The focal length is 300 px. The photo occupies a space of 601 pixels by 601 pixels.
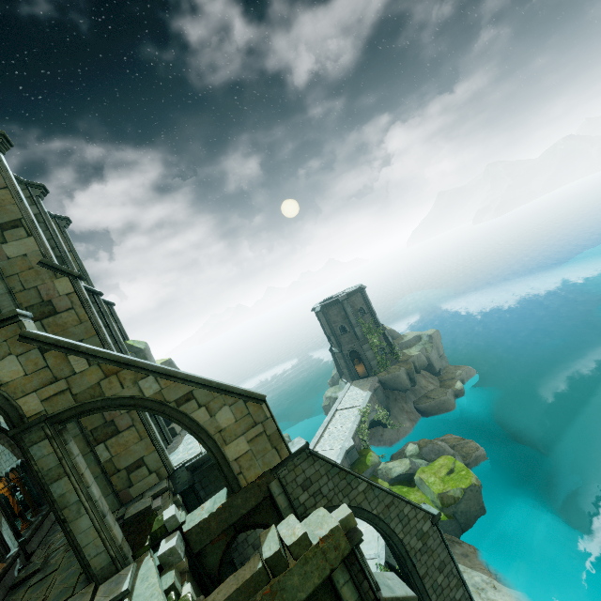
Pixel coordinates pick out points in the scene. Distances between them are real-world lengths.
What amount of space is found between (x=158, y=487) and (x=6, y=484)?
19.9 feet

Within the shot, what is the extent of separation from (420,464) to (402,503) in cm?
1227

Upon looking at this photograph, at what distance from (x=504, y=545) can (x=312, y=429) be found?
29495 millimetres

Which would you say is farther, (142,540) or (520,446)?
(520,446)

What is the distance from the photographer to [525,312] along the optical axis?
61688mm

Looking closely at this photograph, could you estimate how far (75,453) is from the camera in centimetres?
845

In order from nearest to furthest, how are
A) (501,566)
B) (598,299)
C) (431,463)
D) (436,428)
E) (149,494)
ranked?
(149,494) < (501,566) < (431,463) < (436,428) < (598,299)

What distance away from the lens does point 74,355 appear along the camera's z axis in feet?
28.0

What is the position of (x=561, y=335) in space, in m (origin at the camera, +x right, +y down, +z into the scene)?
(38.40, 5.19, 44.28)

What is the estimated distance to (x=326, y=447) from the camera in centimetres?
2489

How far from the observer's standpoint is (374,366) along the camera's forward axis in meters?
34.1

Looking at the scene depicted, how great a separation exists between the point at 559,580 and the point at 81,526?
21.6 m

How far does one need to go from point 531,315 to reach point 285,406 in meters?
54.0

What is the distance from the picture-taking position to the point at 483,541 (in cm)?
1848

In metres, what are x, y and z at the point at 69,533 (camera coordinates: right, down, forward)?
(-6.04, 6.12, 7.88)

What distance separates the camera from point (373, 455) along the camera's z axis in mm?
23266

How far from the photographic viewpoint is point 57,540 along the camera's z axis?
1155cm

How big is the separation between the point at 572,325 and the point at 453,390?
98.0ft

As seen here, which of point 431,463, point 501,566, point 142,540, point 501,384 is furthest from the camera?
point 501,384

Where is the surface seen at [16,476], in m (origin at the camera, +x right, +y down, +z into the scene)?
(-12.16, 7.53, 12.86)

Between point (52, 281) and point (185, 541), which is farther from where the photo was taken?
point (52, 281)

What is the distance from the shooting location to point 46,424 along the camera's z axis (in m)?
8.09

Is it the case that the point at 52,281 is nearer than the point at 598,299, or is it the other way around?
the point at 52,281
